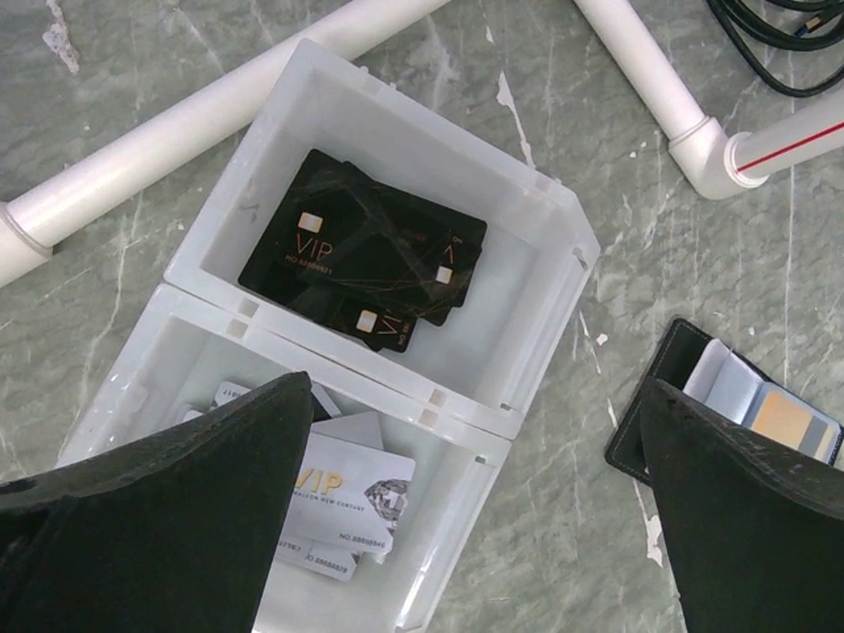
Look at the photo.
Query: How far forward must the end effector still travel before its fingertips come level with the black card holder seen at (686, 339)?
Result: Close to 14.4 cm.
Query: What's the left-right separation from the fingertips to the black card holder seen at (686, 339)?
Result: 12.7 cm right to line up with the black card holder seen at (686, 339).
